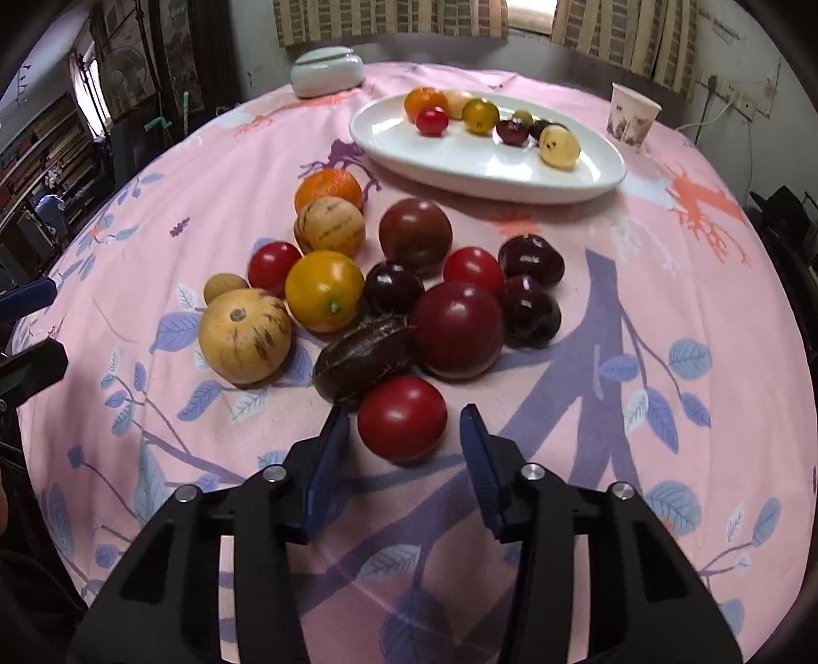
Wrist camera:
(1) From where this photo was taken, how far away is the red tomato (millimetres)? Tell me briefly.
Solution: 102 mm, roughly.
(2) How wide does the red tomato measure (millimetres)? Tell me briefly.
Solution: Around 32 mm across.
